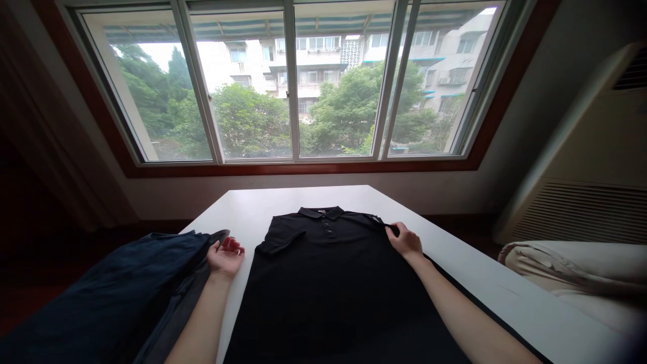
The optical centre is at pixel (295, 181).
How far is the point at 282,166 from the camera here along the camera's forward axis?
4.757 feet

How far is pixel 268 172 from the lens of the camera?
1537mm

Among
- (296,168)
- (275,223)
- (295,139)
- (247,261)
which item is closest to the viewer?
(247,261)

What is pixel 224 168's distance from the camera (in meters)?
1.464

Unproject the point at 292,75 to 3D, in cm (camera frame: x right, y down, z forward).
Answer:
(-2.2, -100.0, 112.5)

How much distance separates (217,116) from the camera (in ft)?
20.611

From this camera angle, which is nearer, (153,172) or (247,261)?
(247,261)

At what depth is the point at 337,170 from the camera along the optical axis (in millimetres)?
1538

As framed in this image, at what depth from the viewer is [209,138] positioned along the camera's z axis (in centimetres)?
137.2

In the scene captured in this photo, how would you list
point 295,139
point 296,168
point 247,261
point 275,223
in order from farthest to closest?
point 296,168 → point 295,139 → point 275,223 → point 247,261

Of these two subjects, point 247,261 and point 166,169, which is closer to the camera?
point 247,261

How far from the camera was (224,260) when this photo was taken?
1.284 feet

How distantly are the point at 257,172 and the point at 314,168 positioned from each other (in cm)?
54.6

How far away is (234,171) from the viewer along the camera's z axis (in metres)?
1.503

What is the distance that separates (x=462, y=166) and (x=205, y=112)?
2444mm

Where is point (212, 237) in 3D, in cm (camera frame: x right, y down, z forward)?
(-25.8, 23.5, 49.1)

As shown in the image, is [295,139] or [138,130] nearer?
[295,139]

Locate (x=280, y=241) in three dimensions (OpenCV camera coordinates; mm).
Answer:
(-45, 246, 487)

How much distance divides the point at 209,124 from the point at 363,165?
55.84 inches

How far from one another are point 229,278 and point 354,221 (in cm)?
44.0

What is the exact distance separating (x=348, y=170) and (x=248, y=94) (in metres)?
6.900

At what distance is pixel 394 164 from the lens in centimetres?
150.3

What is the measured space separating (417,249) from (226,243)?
0.507 metres
